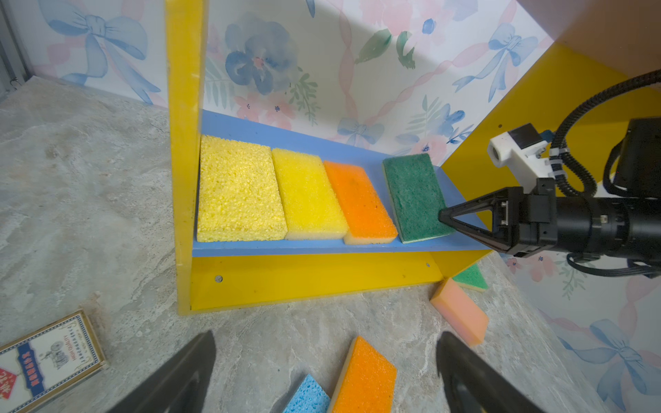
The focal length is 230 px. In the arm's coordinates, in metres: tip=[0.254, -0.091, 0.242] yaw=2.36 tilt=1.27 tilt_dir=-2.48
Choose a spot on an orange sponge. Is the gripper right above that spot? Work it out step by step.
Orange sponge: at (373, 228)
Where the gripper would land: below the image
Gap right in the image ≈ 0.094 m
Gap up in the image ≈ 0.145 m
Image right, in the arm's axes = (cos(yaw), sin(yaw)) = (cos(2.36), sin(2.36)) = (-0.710, 0.704)
Image up, in the arm's axes = (-sin(yaw), cos(yaw)) = (-0.704, -0.710)
Move = gap right × image right + gap up × image up = 0.094 × (-0.710, 0.704) + 0.145 × (-0.704, -0.710) = (-0.169, -0.037) m
New position = tip + move = (0.254, -0.091) + (-0.169, -0.037) = (0.085, -0.128) m
Length of the move = √((-0.169)² + (-0.037)²) = 0.173 m
Lined up (within 0.02 m)? 0.173 ≥ 0.02, so no
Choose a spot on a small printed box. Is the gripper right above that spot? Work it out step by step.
Small printed box: at (56, 356)
Where the gripper would land: below the image
Gap right in the image ≈ -0.168 m
Gap up in the image ≈ 0.032 m
Image right, in the arm's axes = (cos(yaw), sin(yaw)) = (cos(2.36), sin(2.36)) = (-0.710, 0.704)
Image up, in the arm's axes = (-sin(yaw), cos(yaw)) = (-0.704, -0.710)
Move = gap right × image right + gap up × image up = -0.168 × (-0.710, 0.704) + 0.032 × (-0.704, -0.710) = (0.097, -0.141) m
New position = tip + move = (0.254, -0.091) + (0.097, -0.141) = (0.351, -0.232) m
Length of the move = √(0.097² + (-0.141)²) = 0.171 m
Lined up (within 0.02 m)? 0.171 ≥ 0.02, so no
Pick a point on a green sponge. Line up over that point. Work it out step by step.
Green sponge: at (416, 197)
Where the gripper would land: below the image
Gap right in the image ≈ 0.161 m
Gap up in the image ≈ 0.204 m
Image right, in the arm's axes = (cos(yaw), sin(yaw)) = (cos(2.36), sin(2.36)) = (-0.710, 0.704)
Image up, in the arm's axes = (-sin(yaw), cos(yaw)) = (-0.704, -0.710)
Move = gap right × image right + gap up × image up = 0.161 × (-0.710, 0.704) + 0.204 × (-0.704, -0.710) = (-0.258, -0.031) m
New position = tip + move = (0.254, -0.091) + (-0.258, -0.031) = (-0.004, -0.122) m
Length of the move = √((-0.258)² + (-0.031)²) = 0.260 m
Lined up to begin with (within 0.02 m)? 0.260 ≥ 0.02, so no
